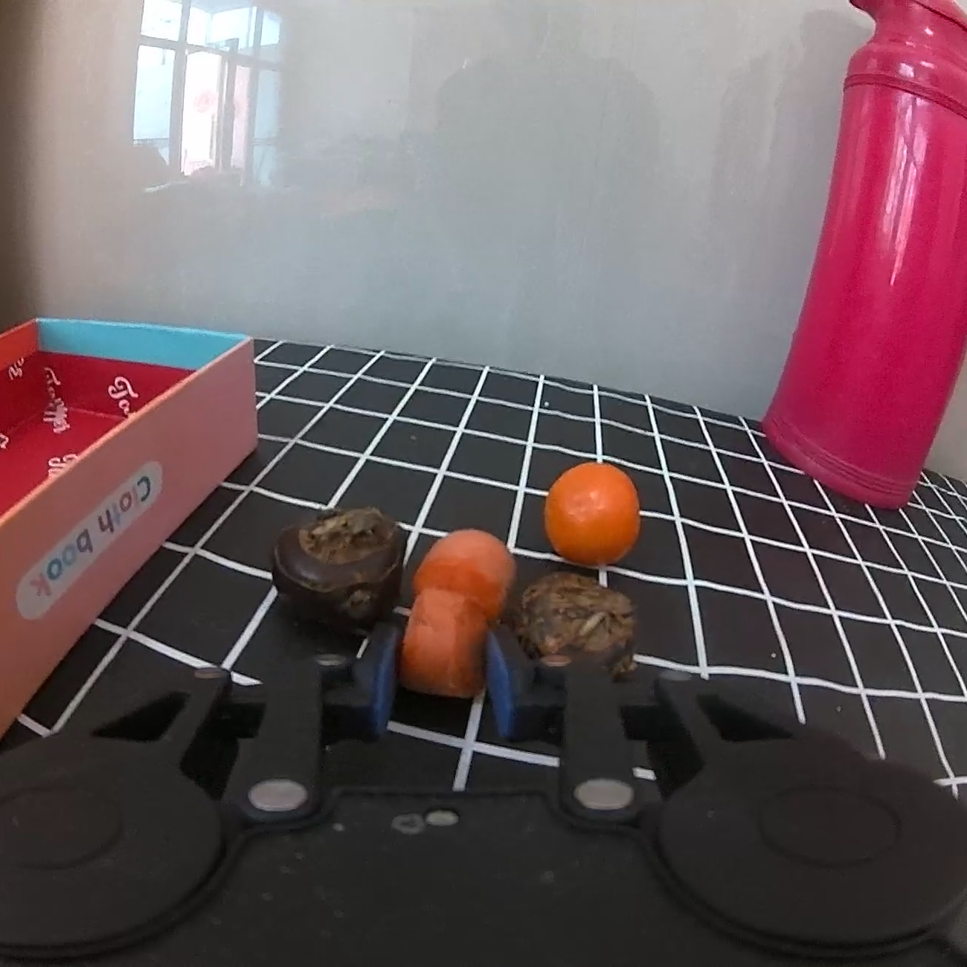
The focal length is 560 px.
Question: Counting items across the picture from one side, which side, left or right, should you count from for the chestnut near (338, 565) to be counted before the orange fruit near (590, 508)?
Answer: left

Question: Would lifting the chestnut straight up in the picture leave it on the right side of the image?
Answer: no

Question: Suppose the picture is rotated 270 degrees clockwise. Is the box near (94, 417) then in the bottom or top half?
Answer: bottom

